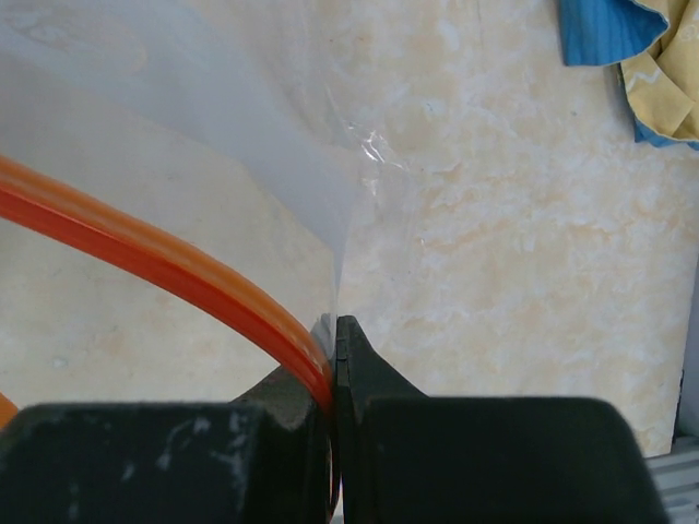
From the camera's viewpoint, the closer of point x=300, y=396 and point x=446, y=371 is point x=300, y=396.
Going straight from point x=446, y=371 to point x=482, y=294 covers 76 mm.
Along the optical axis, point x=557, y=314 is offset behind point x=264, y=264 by 77 mm.
